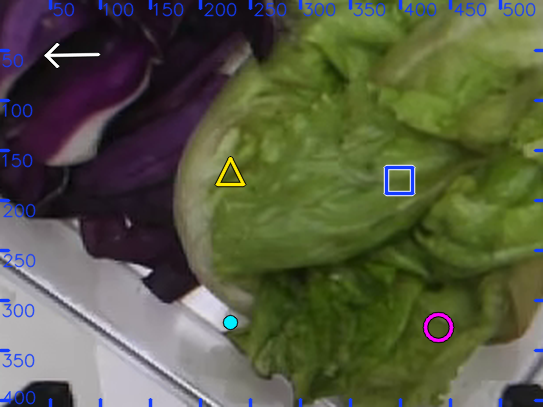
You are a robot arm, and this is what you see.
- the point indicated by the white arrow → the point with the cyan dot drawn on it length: 82 mm
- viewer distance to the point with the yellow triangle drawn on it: 217 mm
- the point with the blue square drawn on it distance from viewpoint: 200 mm
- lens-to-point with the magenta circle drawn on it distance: 200 mm
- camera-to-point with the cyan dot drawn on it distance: 227 mm
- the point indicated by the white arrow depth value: 210 mm
